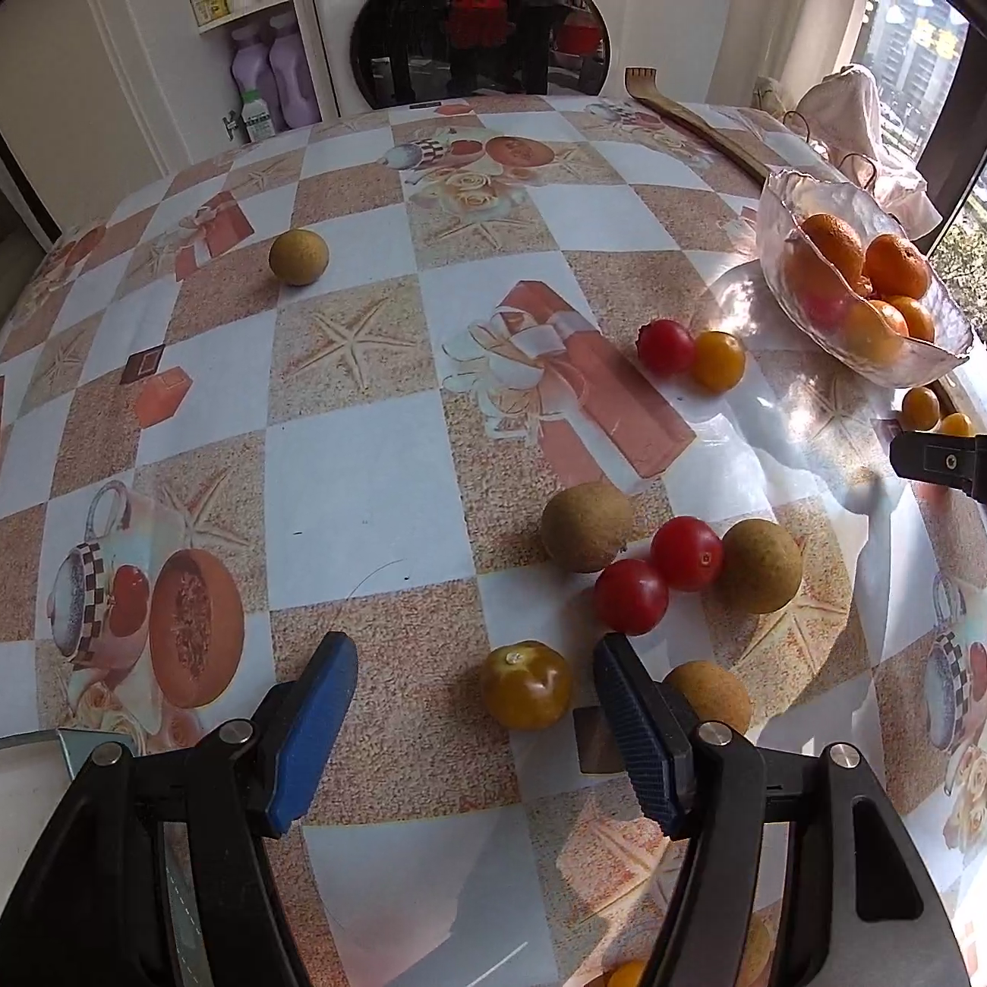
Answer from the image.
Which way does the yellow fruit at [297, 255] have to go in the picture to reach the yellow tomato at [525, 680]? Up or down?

down

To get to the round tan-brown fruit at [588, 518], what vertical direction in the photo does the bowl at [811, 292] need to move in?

down

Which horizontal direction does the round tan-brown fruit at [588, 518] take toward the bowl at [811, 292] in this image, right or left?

right

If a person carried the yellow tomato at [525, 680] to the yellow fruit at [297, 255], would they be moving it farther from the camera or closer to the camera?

farther

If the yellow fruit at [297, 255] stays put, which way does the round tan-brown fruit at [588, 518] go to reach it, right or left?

left

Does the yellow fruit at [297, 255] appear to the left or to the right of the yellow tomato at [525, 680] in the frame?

left

